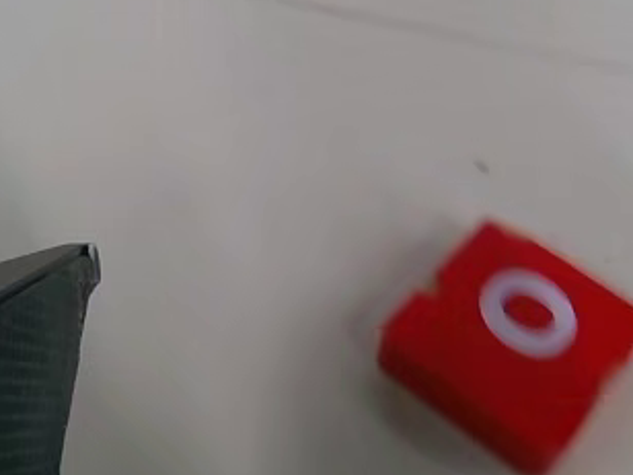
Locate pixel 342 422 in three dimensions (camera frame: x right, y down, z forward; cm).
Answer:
(0.4, 3.0, 13.1)

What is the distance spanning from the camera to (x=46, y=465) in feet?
0.285

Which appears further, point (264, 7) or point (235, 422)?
point (264, 7)

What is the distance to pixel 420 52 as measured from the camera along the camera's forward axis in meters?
0.184

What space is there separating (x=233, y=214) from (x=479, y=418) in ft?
0.196

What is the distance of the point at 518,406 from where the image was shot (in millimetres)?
120

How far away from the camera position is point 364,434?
0.130m

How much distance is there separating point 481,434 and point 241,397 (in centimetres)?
3.8

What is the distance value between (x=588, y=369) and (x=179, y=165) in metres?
0.084

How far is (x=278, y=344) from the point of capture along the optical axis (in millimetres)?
138

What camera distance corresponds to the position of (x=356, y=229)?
0.153m

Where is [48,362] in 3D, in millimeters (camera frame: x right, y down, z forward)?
(-29, 13, 88)

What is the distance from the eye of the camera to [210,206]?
0.153 m

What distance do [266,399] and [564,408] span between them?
0.046 m

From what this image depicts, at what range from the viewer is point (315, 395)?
134 mm

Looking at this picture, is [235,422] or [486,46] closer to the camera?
[235,422]

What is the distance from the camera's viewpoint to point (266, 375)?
0.134 metres

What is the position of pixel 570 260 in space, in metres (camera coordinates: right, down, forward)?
(0.048, 0.004, 0.152)

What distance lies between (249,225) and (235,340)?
24mm

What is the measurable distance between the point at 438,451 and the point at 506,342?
2.1cm
